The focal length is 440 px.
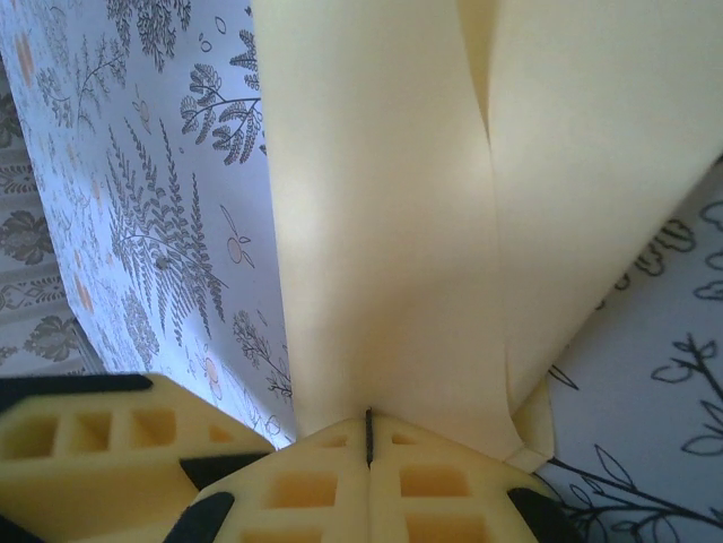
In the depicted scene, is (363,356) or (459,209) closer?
(459,209)

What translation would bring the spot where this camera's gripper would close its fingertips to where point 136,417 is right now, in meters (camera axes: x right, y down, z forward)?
(-0.055, -0.001, 0.010)

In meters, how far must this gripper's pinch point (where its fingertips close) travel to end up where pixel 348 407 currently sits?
0.008

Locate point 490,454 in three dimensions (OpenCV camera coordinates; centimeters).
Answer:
(2.0, 3.0, 7.1)

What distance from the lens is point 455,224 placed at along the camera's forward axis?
6.4cm

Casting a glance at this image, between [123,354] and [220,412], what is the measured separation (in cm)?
26.0

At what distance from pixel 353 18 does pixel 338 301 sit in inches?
2.03

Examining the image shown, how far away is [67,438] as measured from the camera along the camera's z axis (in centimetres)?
9.3

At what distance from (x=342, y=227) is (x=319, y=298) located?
0.065 ft

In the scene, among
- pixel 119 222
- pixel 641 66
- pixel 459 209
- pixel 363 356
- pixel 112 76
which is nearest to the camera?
pixel 641 66

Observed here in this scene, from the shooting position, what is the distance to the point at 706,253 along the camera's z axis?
0.044 meters

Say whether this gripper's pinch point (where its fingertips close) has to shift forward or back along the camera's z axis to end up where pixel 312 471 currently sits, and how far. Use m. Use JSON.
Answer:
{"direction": "back", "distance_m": 0.024}

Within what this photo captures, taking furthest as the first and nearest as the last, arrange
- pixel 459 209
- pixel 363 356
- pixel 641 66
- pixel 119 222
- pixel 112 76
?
pixel 119 222 → pixel 112 76 → pixel 363 356 → pixel 459 209 → pixel 641 66

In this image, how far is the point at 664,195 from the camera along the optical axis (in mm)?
44

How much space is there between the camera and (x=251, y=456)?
0.338ft

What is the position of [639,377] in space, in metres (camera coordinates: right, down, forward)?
(0.032, 0.012, 0.051)

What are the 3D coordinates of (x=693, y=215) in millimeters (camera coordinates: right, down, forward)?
(33, -6, 44)

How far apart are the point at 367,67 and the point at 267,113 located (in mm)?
35

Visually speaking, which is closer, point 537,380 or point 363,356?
point 537,380

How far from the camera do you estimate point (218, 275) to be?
14.4 cm

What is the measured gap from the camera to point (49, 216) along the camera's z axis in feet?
1.585

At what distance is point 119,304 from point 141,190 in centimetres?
13.5

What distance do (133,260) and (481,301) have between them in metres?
0.214

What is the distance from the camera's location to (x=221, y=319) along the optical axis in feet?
0.495

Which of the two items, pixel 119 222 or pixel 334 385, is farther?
pixel 119 222

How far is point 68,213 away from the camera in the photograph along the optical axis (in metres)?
0.365

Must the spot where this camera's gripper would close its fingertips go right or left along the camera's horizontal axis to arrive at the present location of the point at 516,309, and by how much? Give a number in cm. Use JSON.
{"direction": "right", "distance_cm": 2.0}
